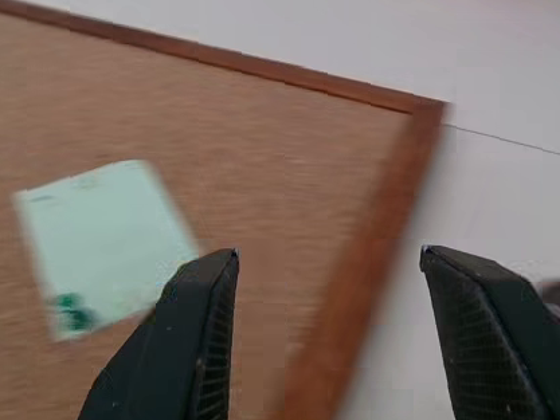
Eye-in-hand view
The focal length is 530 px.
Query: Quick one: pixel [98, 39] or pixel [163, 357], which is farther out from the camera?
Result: Pixel [98, 39].
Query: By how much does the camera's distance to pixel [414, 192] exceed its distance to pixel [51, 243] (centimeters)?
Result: 2.9 cm.
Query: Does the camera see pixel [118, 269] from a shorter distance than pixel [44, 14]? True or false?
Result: True.
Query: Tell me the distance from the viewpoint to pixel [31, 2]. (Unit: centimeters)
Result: 36.4 cm.
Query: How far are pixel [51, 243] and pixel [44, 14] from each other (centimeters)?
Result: 20.7 cm.
